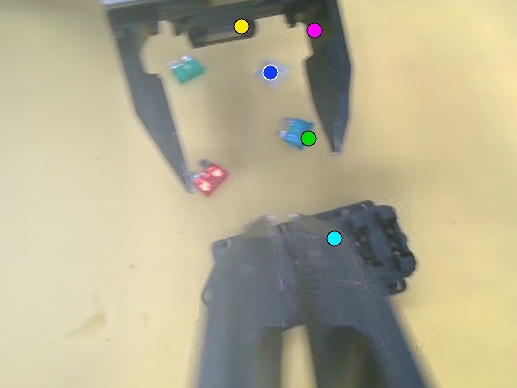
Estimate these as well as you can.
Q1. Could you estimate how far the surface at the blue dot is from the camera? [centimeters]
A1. Roughly 22.3 centimetres.

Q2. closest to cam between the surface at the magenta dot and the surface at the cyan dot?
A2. The surface at the cyan dot is closer.

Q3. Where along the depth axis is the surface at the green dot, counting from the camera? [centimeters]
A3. It's 20.8 centimetres away.

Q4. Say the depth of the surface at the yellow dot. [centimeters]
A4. I'd estimate 15.8 centimetres.

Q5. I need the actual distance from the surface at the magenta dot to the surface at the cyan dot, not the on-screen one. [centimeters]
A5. Best guess: 12.1 centimetres.

